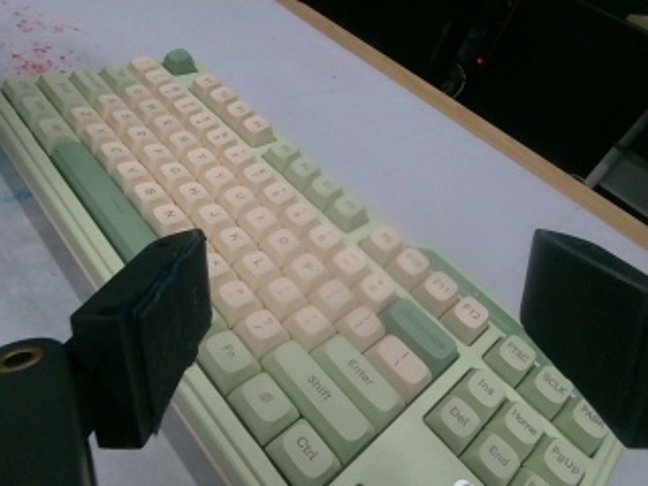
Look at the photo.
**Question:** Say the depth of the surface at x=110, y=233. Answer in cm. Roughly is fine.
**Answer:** 20 cm.

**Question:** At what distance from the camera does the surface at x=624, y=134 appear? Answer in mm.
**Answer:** Around 1403 mm.

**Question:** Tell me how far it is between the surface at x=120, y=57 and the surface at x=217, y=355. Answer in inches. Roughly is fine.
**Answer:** Estimated: 12 in.

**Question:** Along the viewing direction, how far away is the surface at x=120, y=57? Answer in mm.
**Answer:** Maybe 370 mm.

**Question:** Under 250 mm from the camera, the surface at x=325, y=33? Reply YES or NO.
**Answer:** NO

